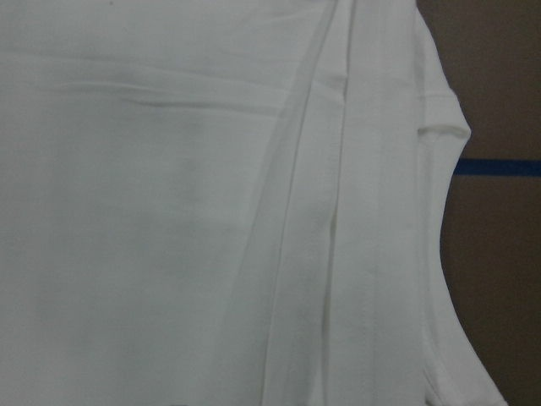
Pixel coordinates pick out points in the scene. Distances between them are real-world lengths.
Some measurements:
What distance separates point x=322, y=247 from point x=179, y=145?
0.098 m or so.

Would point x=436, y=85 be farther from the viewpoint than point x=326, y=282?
yes

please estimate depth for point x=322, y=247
0.205 m, roughly.

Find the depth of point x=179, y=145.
Estimated at 0.222 m.

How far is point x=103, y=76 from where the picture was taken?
About 0.232 m.

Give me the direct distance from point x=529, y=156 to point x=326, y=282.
approx 0.140 m

